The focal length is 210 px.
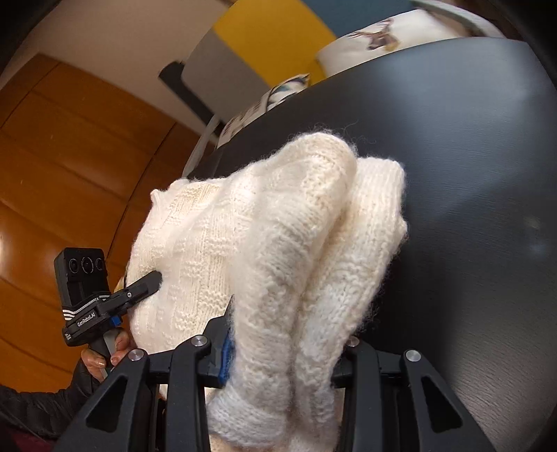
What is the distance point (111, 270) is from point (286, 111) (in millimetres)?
1236

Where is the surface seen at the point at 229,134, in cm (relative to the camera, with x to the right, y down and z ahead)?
(-19.2, -46.0, 81.7)

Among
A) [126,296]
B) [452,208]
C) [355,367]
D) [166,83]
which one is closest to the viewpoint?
[355,367]

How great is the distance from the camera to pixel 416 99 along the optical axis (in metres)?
0.152

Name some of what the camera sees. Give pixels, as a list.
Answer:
- dark sleeve (38, 407)

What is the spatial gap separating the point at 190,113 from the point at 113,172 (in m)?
0.733

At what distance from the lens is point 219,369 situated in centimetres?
6.8

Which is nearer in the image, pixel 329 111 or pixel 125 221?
pixel 329 111

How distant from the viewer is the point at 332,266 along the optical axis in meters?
0.085

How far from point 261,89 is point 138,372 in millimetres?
1058

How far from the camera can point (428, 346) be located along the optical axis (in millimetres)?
91

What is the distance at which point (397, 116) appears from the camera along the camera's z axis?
166mm

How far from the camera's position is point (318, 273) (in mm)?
86

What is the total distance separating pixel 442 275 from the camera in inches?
4.01

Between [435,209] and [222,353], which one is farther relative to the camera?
[435,209]

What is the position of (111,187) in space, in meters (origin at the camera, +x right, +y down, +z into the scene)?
(-1.029, -0.345, 1.032)

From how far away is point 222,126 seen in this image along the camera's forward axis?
1.059 meters

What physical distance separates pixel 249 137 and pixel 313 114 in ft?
0.582
